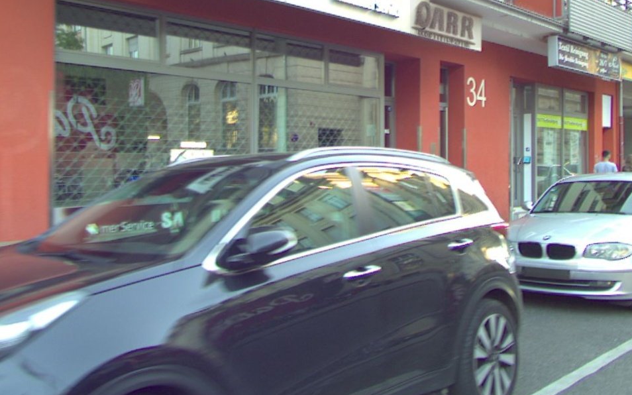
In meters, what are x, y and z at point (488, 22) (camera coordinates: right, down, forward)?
(3.27, -3.24, 12.95)

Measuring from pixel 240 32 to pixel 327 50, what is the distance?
146 cm

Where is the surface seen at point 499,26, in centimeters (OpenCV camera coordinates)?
(361, -328, 1342)

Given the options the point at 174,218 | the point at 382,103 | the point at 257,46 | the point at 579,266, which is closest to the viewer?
the point at 174,218

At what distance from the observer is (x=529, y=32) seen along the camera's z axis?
14156 millimetres

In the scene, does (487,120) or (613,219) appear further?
(487,120)

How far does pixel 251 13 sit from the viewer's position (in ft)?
29.7

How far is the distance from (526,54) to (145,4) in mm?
10517

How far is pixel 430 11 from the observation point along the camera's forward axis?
10236mm

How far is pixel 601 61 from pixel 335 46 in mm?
8100

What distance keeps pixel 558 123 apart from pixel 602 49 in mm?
2285

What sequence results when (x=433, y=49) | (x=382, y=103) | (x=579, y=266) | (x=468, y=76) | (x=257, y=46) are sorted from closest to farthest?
(x=579, y=266), (x=257, y=46), (x=382, y=103), (x=433, y=49), (x=468, y=76)

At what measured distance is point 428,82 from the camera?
12.6 m

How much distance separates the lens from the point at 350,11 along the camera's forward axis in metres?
8.82

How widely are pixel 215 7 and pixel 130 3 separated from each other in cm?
127

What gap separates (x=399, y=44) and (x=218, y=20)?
4.16m

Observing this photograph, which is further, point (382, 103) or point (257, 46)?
point (382, 103)

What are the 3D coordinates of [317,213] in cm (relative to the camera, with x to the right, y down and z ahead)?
(0, 9, 395)

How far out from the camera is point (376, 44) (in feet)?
37.3

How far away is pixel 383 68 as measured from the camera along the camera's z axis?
12817 mm

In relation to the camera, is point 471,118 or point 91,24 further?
point 471,118

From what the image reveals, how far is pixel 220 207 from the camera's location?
10.2 ft

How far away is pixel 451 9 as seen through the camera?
1092 centimetres
